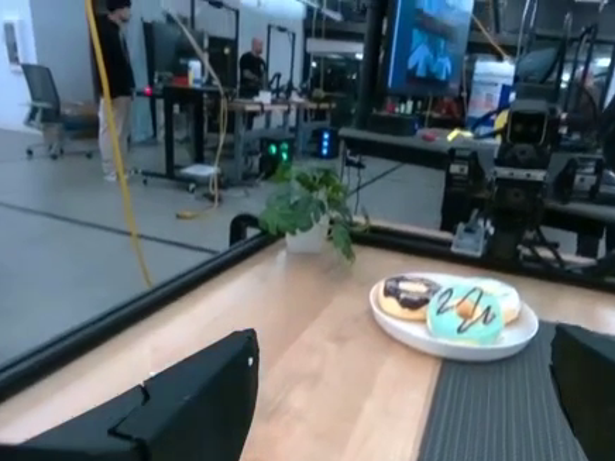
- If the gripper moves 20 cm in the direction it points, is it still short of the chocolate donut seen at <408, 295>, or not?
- Yep.
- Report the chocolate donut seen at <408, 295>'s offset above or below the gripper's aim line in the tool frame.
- 0.167 m down.
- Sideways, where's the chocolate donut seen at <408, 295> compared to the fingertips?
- 0.046 m right.
